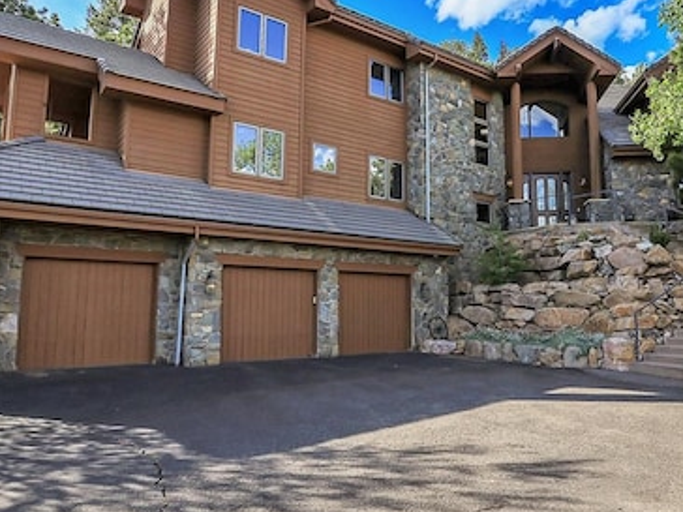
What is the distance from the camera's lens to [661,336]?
34.6 ft

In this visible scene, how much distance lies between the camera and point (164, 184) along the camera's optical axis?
10.7m

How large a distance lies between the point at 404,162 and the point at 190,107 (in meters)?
6.52

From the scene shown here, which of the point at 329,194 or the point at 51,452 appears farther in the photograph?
the point at 329,194

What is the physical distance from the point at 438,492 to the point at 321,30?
13016mm

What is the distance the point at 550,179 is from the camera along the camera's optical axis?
17414 mm

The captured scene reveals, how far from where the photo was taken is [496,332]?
40.6 feet

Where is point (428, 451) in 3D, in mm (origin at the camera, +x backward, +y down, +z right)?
(-4979, 1947, 908)

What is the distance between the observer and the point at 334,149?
45.3 feet

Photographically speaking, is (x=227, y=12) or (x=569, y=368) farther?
(x=227, y=12)

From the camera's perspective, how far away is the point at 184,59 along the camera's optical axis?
1266cm

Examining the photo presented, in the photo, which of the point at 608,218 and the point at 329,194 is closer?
the point at 329,194

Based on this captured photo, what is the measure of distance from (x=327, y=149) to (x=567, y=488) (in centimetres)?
1110

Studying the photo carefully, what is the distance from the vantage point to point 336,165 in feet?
45.2

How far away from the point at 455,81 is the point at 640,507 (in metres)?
14.4

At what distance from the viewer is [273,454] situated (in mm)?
4968

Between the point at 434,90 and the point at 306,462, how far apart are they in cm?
1308

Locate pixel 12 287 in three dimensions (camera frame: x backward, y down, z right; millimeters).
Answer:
(-8978, 512, -5443)

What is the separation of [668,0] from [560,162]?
8.36 m

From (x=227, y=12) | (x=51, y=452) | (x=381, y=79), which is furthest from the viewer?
(x=381, y=79)

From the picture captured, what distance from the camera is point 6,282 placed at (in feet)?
29.3

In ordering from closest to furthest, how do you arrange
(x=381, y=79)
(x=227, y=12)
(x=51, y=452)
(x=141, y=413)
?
(x=51, y=452) → (x=141, y=413) → (x=227, y=12) → (x=381, y=79)

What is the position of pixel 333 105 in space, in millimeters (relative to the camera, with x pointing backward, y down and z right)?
(-13901, -4221, -141)
